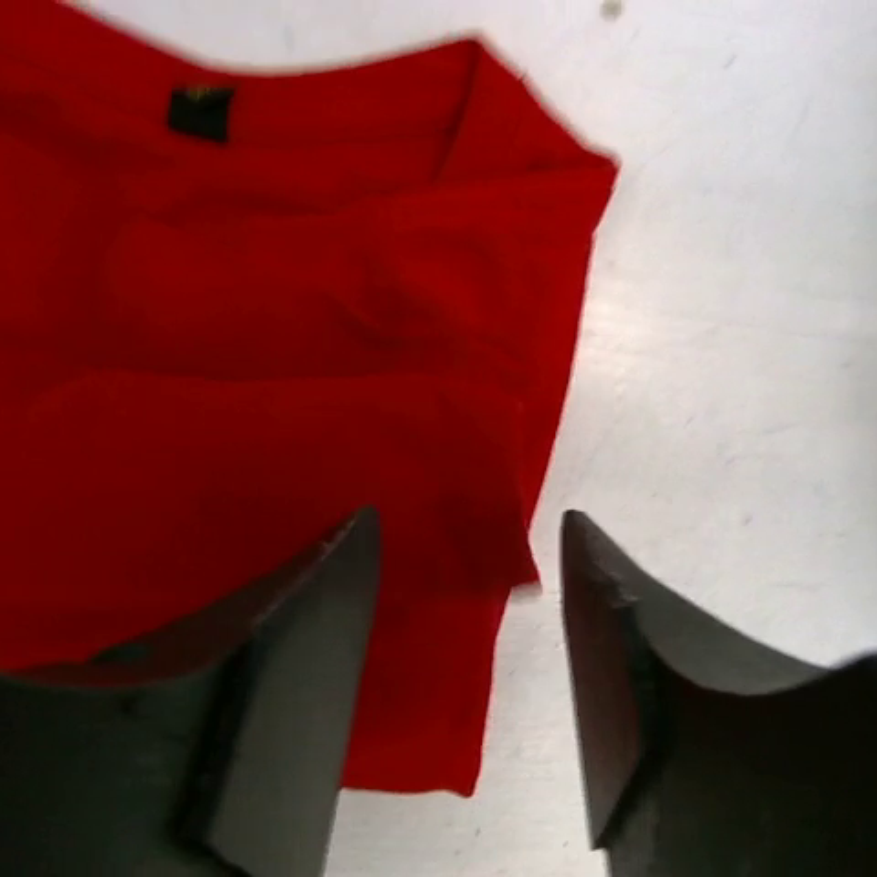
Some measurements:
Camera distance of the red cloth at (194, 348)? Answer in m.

It's 0.212 m away.

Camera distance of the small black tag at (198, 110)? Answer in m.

It's 0.205 m away.

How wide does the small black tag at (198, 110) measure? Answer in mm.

Around 16 mm across.

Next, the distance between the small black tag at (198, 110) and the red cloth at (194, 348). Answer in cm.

About 6.8 cm, straight-line.

